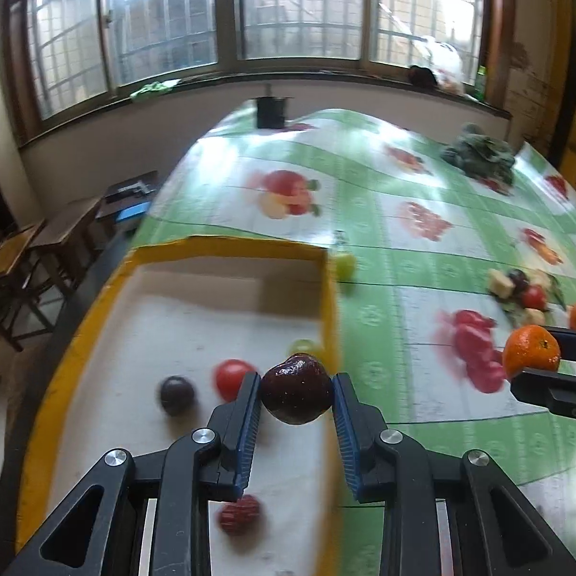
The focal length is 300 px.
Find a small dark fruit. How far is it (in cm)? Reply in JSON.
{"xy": [297, 389], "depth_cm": 11.0}
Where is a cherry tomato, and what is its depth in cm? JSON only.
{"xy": [228, 374], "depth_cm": 18.2}
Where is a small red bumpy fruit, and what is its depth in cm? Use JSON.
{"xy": [236, 516], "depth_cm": 13.4}
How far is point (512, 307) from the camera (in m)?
0.252
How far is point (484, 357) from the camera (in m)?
0.218
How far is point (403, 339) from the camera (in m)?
0.233
